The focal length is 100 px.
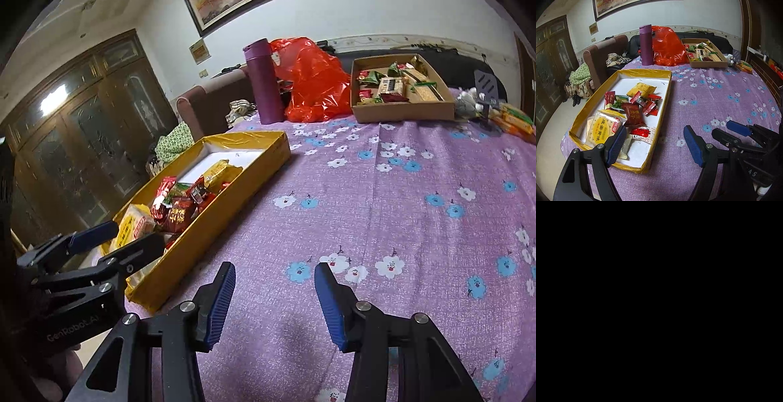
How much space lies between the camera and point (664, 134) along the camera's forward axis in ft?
0.644

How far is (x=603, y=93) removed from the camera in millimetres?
301

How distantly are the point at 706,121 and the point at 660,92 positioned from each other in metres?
0.164

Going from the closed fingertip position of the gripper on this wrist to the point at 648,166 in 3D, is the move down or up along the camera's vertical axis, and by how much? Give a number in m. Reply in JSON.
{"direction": "down", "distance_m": 0.074}

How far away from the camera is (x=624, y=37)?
57.79 inches

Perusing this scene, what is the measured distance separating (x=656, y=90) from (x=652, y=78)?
72 millimetres

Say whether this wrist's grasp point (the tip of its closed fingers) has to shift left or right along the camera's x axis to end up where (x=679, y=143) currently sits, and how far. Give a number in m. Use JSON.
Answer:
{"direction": "right", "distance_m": 0.049}

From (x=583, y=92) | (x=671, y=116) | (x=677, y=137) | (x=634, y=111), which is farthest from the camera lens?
(x=583, y=92)

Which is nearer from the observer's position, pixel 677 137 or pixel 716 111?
pixel 677 137

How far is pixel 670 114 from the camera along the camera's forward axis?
0.235 m

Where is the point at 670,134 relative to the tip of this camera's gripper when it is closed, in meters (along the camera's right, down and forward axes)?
(0.034, 0.037, 0.064)

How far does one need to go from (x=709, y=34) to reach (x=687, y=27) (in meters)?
0.398

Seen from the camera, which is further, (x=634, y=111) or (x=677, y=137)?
(x=634, y=111)

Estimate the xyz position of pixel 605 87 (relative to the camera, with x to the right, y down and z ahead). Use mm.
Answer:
(-181, -51, 310)

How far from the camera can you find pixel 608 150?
6.7 cm

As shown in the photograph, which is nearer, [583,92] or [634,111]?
[634,111]

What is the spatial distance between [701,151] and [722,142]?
60 mm

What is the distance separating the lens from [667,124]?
0.699 ft

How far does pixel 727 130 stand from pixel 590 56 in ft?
4.662

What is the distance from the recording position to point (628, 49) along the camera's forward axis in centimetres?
148.3

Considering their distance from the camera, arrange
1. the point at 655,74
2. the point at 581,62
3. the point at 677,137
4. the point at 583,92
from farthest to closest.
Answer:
1. the point at 581,62
2. the point at 583,92
3. the point at 655,74
4. the point at 677,137

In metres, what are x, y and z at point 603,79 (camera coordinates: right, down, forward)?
(-0.782, -0.330, 1.251)

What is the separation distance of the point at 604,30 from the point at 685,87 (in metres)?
2.316

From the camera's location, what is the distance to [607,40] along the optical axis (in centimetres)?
113.4

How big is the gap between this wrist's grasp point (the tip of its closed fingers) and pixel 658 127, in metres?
0.039

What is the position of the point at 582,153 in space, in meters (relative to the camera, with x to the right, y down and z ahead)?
(-0.068, 0.049, 0.059)

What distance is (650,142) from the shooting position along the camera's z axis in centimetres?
17.7
